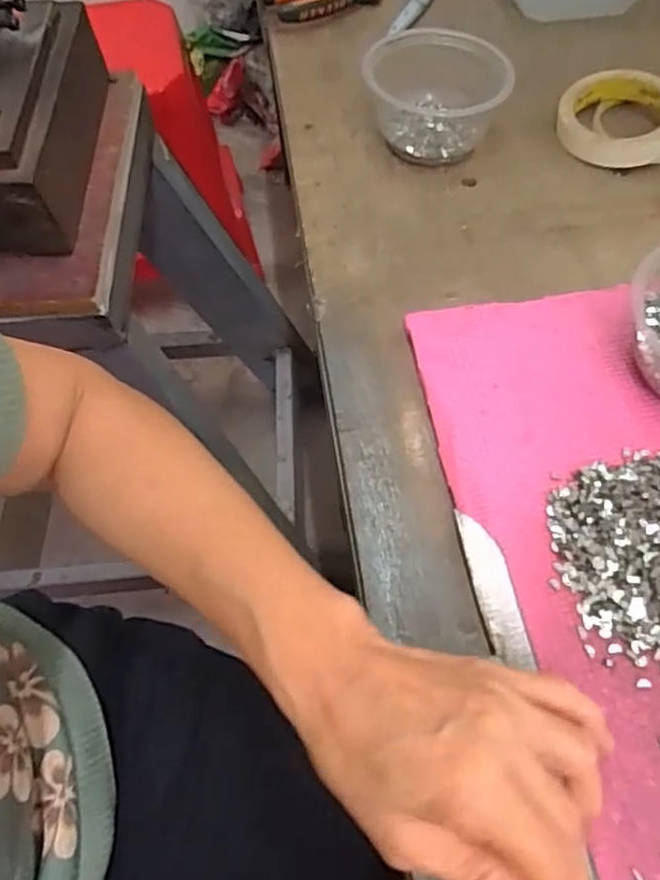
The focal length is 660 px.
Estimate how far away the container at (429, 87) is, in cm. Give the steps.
Endpoints: (362, 78), (515, 78)
Actual span ≈ 12.6 cm
Span in the image = 515 − 362 = 153 px
Distance = focal length × actual span ÷ span in the image = 660 × 12.6 ÷ 153 = 54.4 cm
